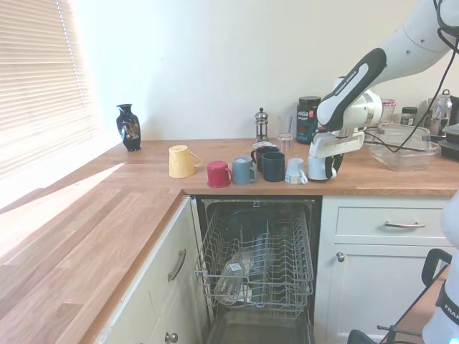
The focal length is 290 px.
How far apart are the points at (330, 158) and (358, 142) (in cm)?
11.1
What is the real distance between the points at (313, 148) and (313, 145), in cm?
1.2
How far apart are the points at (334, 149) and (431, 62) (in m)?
0.390
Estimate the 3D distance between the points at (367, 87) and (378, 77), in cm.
3.4
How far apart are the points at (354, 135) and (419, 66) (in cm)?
35.3
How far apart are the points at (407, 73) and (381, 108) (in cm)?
16.5
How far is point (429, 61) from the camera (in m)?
0.581
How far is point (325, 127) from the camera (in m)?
0.785
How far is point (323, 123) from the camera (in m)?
0.786
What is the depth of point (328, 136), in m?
0.910
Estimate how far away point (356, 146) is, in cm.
97.2
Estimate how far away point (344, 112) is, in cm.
74.1
